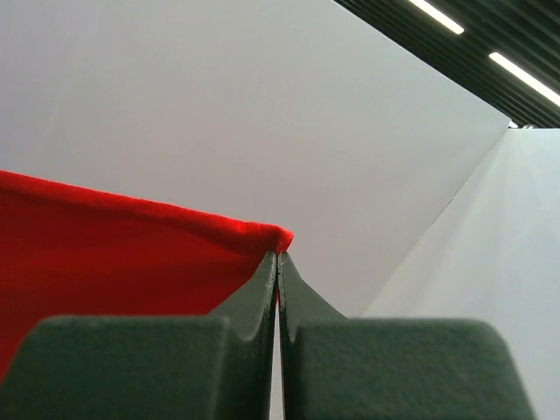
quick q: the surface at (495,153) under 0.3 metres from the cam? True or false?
False.
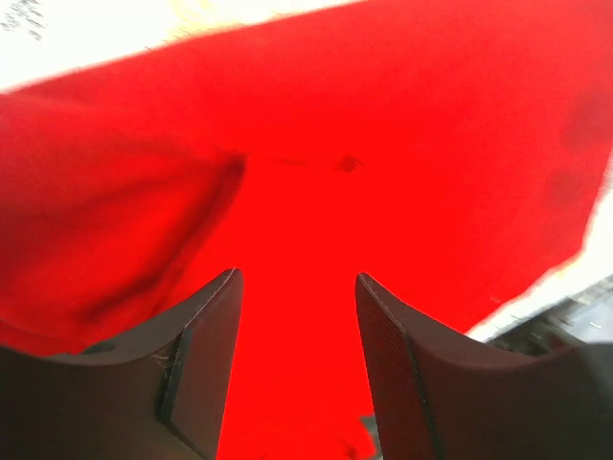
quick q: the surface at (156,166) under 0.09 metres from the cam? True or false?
False.
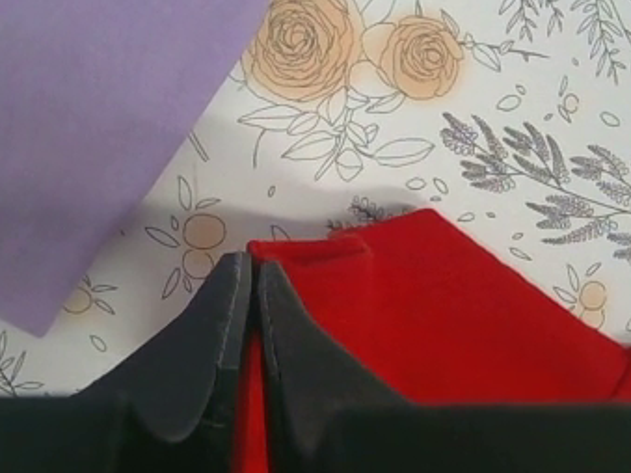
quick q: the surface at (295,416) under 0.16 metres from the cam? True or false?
True.
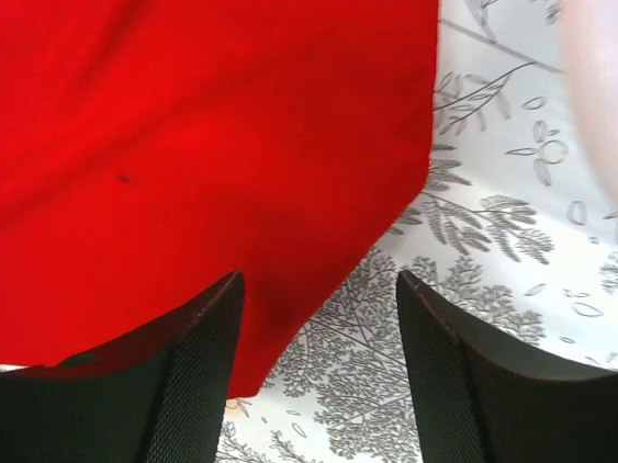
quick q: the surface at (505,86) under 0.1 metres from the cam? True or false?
False.
